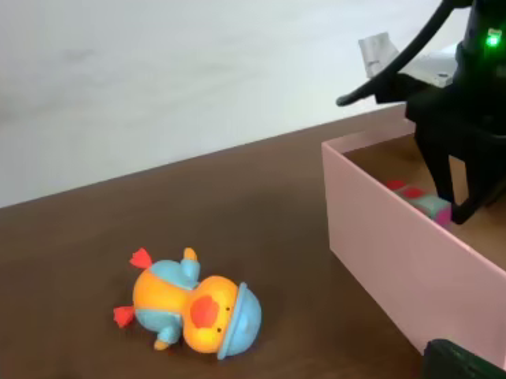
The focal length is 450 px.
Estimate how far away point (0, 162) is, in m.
0.581
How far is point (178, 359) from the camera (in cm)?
31.9
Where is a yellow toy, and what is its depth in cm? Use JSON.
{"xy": [207, 311], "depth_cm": 29.1}
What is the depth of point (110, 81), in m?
0.561
